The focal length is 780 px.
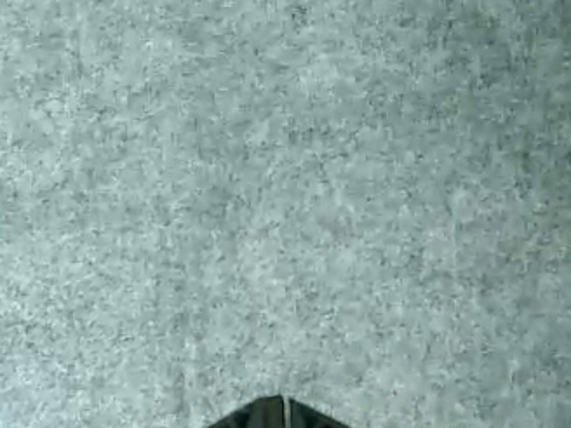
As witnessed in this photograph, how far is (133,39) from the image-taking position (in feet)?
0.856

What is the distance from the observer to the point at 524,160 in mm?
246

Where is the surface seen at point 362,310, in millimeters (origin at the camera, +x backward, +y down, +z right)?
(-253, 31, 25)

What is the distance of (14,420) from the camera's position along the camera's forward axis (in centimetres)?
26.9

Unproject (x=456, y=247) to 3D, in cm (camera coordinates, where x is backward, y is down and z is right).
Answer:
(-24.9, 1.1, 5.5)

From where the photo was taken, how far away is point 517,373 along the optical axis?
248 millimetres

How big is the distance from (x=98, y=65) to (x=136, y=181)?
0.039 metres

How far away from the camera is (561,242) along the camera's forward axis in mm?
245

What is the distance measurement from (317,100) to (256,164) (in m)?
0.028

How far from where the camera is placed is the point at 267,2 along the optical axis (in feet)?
0.839

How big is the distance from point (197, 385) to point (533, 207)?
0.124 meters

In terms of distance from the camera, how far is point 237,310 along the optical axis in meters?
0.258

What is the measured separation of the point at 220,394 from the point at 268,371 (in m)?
0.018

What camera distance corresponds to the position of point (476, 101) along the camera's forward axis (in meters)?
0.248

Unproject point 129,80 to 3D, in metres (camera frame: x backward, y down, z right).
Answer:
(-0.261, -0.042, -0.050)

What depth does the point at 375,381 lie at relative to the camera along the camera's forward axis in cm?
25.3

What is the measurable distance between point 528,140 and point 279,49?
3.29 inches

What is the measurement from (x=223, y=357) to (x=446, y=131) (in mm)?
103
